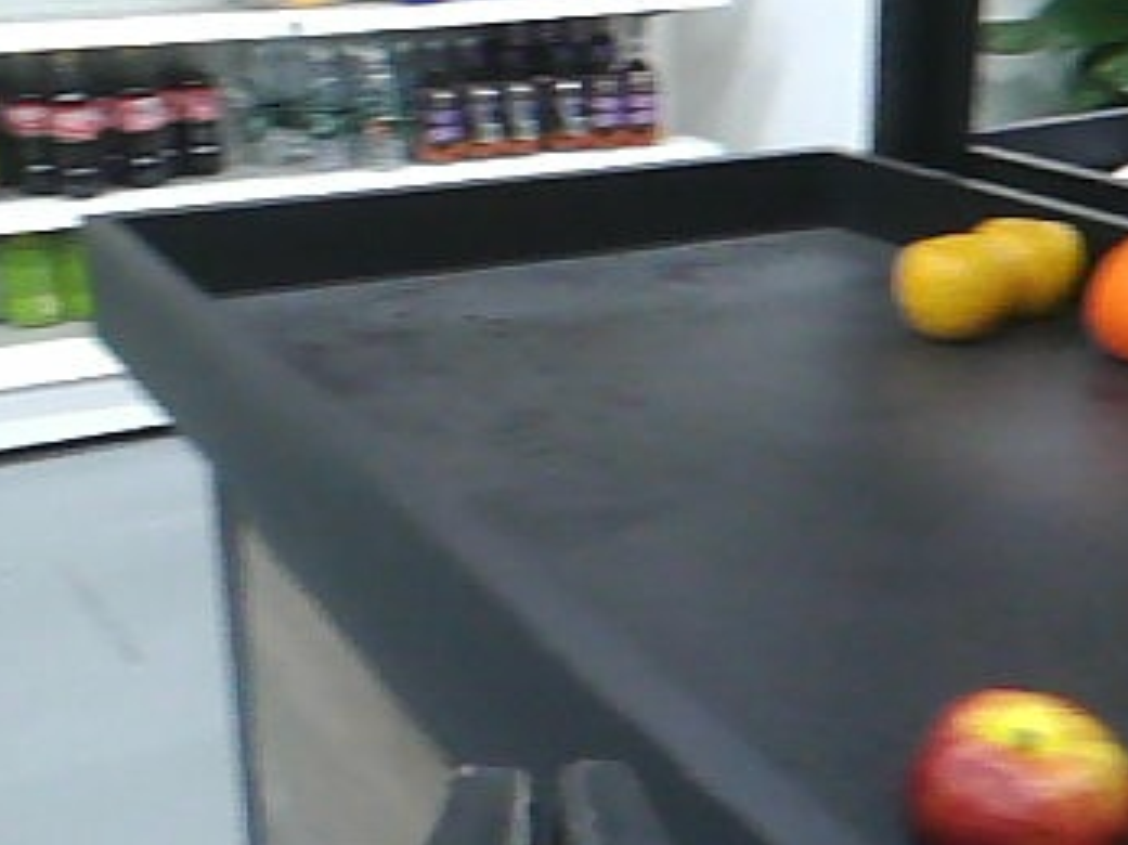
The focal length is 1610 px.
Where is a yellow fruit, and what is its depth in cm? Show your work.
Location: (954, 294)
Edge pixels: (892, 287), (1015, 287)
Span in pixels = 1015 - 892 = 123 px
Physical span ~ 8.9 cm
Depth = focal length * physical span / span in pixels = 1610 * 8.9 / 123 = 116.5 cm
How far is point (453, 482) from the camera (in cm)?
93.0
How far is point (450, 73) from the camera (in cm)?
318.1
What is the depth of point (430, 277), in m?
1.36
